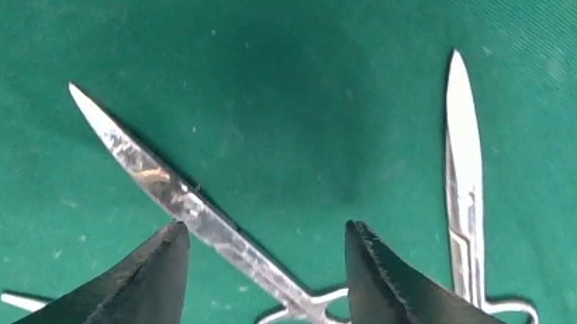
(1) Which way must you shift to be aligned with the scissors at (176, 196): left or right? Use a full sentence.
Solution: Relative to my fingers, the scissors at (176, 196) is on my left.
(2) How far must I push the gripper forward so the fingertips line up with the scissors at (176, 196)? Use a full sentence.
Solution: Ignoring sideways offset, the scissors at (176, 196) is ahead of the fingertips along the gripper's axis by 11 mm.
